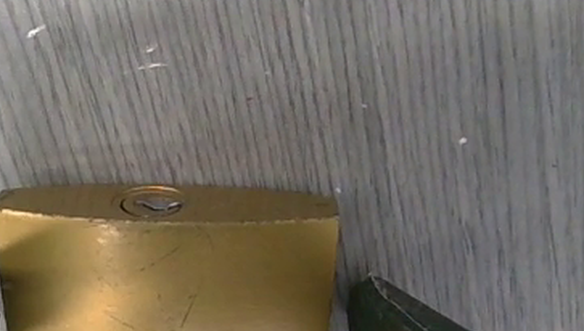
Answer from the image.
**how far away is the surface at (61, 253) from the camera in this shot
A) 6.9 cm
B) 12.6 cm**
B

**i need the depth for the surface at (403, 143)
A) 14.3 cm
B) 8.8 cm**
A

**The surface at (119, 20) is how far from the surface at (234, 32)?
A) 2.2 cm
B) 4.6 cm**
A

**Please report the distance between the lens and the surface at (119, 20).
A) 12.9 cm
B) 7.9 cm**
A

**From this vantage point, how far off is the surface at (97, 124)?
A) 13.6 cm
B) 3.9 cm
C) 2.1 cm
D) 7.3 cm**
A

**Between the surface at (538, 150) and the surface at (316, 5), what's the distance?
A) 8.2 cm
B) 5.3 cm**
B

